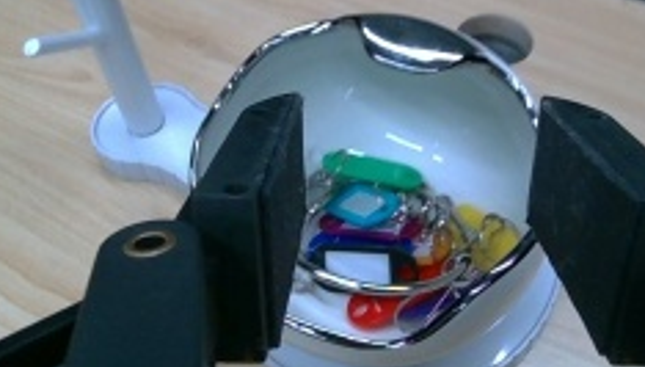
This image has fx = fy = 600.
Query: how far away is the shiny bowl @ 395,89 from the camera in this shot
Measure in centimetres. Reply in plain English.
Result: It's 25.8 cm away.
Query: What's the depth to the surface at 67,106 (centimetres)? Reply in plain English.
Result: I'd estimate 36.5 cm.
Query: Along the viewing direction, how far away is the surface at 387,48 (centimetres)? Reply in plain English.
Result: That's 20.9 cm.
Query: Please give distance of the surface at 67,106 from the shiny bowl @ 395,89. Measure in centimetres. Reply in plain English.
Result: Around 21.2 cm, point to point.
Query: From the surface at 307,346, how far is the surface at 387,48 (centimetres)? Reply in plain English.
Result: roughly 10.7 cm
